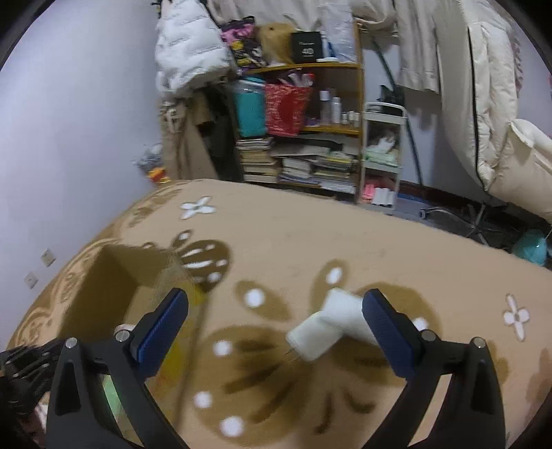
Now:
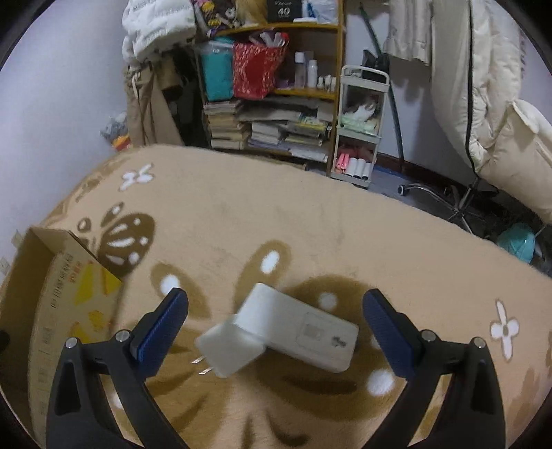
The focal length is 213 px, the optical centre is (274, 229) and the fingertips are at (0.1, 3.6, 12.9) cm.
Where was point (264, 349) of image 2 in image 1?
[342, 336]
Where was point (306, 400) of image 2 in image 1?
[372, 375]
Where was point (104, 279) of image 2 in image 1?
[195, 293]
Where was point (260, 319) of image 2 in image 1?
[339, 313]
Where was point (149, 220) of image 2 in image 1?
[223, 245]
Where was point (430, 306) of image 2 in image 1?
[453, 303]
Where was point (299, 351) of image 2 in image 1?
[369, 337]
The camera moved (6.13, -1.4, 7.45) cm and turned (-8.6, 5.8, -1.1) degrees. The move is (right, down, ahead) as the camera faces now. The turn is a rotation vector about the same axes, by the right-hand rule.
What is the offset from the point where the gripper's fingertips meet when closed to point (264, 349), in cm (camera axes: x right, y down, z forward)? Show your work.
In image 1: (342, 336)
Lens distortion: large, but it has little effect on this depth
Without the rotation = (342, 336) rotated by (8.6, -5.8, 1.1) degrees = (314, 297)
Shift in y = 297 - 349 = -52 px
Pixels from centre = 297 - 229 = 68 px
Depth = (focal length × move down - pixels from centre × move ahead) / shift = (213 × (-1.4) - 68 × 7.45) / (-52) = (-298.2 - 506.6) / (-52) = -804.8 / (-52) = 15.5 cm
Right of the camera ≈ -0.9 cm
Down from the camera ≈ 9.9 cm
Offset = (right, down, depth) - fingertips = (-0.9, 9.9, 15.5) - (0.1, 3.6, 12.9) = (-1.0, 6.3, 2.6) cm
Between the fingers? no
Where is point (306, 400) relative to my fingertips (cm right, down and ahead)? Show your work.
In image 1: (372, 375)
Lens distortion: large, but it has little effect on this depth
Without the rotation = (372, 375) rotated by (8.6, -5.8, 1.1) degrees = (338, 329)
Shift in y = 329 - 400 = -71 px
Pixels from centre = 329 - 229 = 100 px
Depth = (focal length × move down - pixels from centre × move ahead) / shift = (213 × (-1.4) - 100 × 7.45) / (-71) = (-298.2 - 745) / (-71) = -1043.2 / (-71) = 14.7 cm
Right of the camera ≈ 2.9 cm
Down from the camera ≈ 15.7 cm
Offset = (right, down, depth) - fingertips = (2.9, 15.7, 14.7) - (0.1, 3.6, 12.9) = (2.8, 12.1, 1.8) cm
Between the fingers? no
